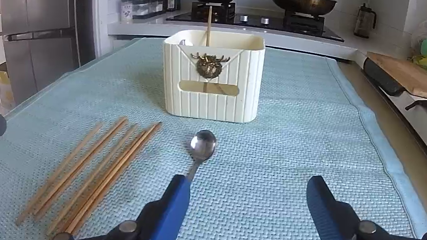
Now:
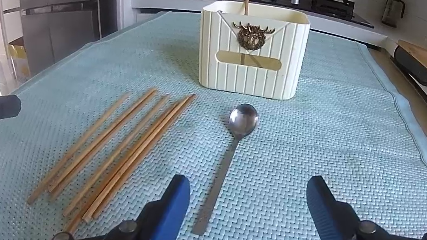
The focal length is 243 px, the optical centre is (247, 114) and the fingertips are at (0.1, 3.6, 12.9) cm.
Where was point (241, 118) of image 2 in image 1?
[200, 144]
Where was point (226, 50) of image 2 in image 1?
[187, 79]
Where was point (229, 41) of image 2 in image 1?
[189, 71]
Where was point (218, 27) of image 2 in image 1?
[178, 59]
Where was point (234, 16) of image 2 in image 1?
[192, 47]
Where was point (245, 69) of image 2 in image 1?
[206, 96]
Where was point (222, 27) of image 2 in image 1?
[181, 58]
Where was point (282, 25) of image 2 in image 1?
[237, 53]
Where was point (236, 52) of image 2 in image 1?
[196, 81]
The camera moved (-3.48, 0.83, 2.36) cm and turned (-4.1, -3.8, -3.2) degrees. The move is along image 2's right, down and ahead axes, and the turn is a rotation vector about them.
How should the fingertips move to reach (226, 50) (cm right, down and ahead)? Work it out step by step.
In image 1: (187, 79)
Lens distortion: too large to triangulate
Depth ≈ 34.4 cm
Right of the camera ≈ -3.0 cm
Down from the camera ≈ -9.4 cm
Offset = (right, down, depth) − fingertips = (-3.0, -9.4, 34.4) − (0.1, 3.6, 12.9) = (-3.1, -13.0, 21.5) cm
Between the fingers? no
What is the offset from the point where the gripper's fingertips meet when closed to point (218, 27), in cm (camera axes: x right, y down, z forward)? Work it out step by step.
In image 1: (178, 59)
Lens distortion: too large to triangulate
Depth ≈ 32.7 cm
Right of the camera ≈ -4.0 cm
Down from the camera ≈ -12.3 cm
Offset = (right, down, depth) − fingertips = (-4.0, -12.3, 32.7) − (0.1, 3.6, 12.9) = (-4.1, -15.9, 19.8) cm
Between the fingers? no
